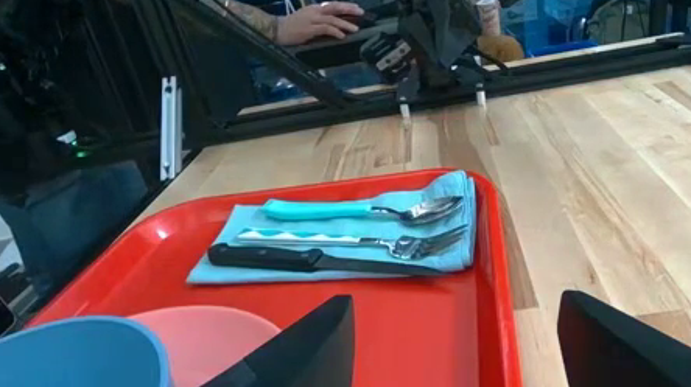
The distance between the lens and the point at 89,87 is 0.813 metres.
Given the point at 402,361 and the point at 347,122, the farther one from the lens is the point at 347,122.
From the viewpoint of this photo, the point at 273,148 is 0.718 metres away.
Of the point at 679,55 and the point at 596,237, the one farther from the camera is the point at 679,55.
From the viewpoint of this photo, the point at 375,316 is 0.339 metres away.
